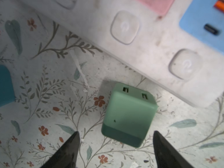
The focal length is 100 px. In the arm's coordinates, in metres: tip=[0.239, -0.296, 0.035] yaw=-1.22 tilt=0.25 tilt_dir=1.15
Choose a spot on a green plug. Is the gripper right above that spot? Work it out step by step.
Green plug: pixel (128, 114)
Where the gripper would land: (115, 137)
Offset right in the picture: about 0.013 m
Offset up in the picture: about 0.028 m
Picture right, in the arm's axes = (cos(yaw), sin(yaw)) = (cos(-1.22), sin(-1.22)) = (0.344, -0.939)
Picture up, in the arm's axes = (-sin(yaw), cos(yaw)) = (0.939, 0.344)
Move = offset right * picture right + offset up * picture up = 0.013 * (0.344, -0.939) + 0.028 * (0.939, 0.344) = (0.031, -0.003) m
Target = tip + move = (0.239, -0.296) + (0.031, -0.003) = (0.270, -0.299) m
Length of the move = sqrt(0.031^2 + (-0.003)^2) = 0.031 m
Lined up (within 0.02 m)? 0.031 >= 0.02, so no
